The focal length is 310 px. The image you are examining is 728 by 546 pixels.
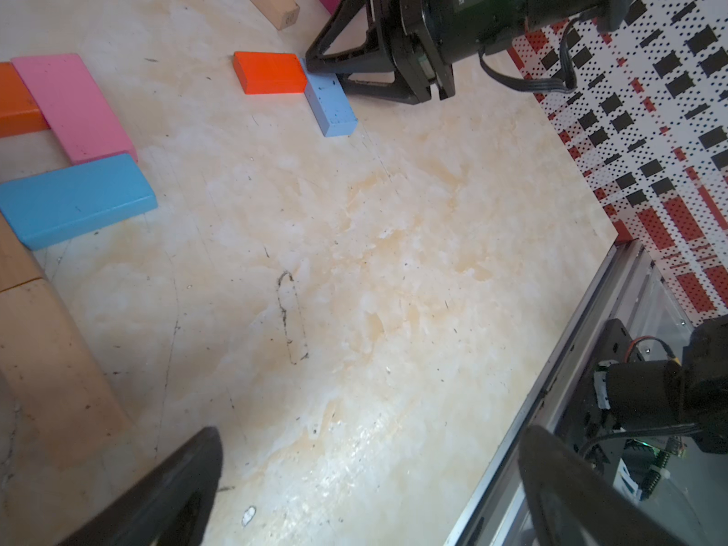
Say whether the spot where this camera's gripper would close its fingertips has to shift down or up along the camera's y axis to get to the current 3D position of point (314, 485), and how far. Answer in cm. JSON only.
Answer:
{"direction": "down", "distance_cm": 6.6}

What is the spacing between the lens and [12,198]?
145 millimetres

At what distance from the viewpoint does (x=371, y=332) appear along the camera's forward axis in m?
0.225

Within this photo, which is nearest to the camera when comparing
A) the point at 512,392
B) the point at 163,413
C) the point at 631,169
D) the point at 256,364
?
the point at 163,413

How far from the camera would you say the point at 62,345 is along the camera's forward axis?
0.454 ft

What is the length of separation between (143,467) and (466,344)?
0.745 ft

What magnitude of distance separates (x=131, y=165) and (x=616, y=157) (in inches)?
24.23

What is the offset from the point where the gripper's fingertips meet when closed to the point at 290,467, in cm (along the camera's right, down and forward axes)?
(-4.4, 5.4, 8.2)

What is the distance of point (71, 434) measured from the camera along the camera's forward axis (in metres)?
0.132

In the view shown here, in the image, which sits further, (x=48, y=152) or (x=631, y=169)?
(x=631, y=169)

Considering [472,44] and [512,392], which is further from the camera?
[512,392]

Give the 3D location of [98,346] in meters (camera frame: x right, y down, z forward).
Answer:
(-0.131, 0.034, 0.155)

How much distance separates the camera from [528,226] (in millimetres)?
358

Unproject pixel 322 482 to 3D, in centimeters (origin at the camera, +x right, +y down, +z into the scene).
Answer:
(-2.4, 11.6, 18.2)

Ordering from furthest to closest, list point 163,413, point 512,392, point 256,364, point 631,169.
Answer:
point 631,169
point 512,392
point 256,364
point 163,413

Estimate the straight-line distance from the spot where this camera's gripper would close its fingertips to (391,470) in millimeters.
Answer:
131

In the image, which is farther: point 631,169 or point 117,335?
point 631,169

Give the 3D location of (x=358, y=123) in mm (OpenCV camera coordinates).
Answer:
(-5, -128, 280)

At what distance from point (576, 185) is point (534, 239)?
168 mm

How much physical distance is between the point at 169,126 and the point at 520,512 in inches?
14.35

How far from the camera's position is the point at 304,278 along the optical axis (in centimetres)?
21.4

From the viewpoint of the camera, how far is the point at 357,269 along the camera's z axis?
0.235 meters

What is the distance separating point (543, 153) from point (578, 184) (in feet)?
0.260

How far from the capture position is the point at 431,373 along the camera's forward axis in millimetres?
238

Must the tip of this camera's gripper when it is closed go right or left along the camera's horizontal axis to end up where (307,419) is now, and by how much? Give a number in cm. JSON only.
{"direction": "left", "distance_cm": 3.6}

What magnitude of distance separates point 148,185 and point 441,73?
0.200 m

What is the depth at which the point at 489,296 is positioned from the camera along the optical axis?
0.966ft
